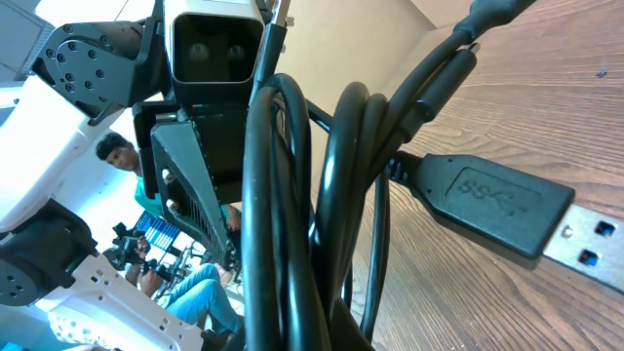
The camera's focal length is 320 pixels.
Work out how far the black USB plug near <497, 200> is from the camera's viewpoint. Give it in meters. 0.093 meters
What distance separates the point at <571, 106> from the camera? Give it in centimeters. 35.2 centimeters
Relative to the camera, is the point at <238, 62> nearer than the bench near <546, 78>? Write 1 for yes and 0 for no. 1
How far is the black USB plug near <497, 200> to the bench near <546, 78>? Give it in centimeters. 42.7 centimeters
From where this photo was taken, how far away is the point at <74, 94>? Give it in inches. 9.4 inches
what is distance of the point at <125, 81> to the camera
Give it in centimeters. 23.2 centimeters
